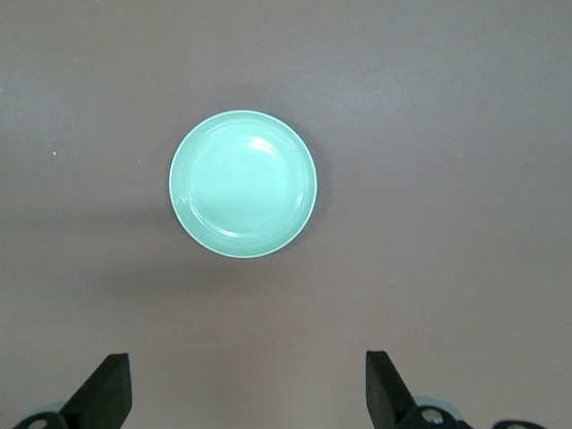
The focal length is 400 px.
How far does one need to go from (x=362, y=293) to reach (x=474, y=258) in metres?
0.168

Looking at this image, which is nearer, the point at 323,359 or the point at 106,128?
the point at 106,128

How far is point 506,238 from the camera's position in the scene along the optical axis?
0.574 meters

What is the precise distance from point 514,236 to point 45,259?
67.8cm

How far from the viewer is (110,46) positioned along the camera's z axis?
523mm

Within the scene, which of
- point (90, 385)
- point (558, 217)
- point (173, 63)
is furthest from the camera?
point (558, 217)

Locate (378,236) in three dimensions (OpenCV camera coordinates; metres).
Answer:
(0.131, 0.032, 0.571)

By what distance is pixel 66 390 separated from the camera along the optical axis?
0.605 meters

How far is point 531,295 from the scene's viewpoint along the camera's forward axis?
0.589 metres

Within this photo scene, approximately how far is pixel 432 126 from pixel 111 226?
1.540 feet

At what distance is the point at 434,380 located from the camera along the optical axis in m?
0.609

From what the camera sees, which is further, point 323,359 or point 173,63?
point 323,359

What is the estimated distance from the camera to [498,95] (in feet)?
1.773

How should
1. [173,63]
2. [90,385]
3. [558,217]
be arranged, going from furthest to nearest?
[558,217] → [173,63] → [90,385]

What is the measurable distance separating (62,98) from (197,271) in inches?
11.93

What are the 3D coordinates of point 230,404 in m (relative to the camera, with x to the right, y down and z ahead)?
(-0.087, 0.295, 0.613)

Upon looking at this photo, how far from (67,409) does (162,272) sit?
47.9 cm

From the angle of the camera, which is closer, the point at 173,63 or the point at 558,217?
the point at 173,63

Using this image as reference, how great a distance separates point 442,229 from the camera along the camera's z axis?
1.871 feet

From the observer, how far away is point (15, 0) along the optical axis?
51.1cm

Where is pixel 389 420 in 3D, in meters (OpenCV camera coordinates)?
(0.030, 0.061, 0.118)

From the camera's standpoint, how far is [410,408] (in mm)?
113

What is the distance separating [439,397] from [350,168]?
0.379 meters
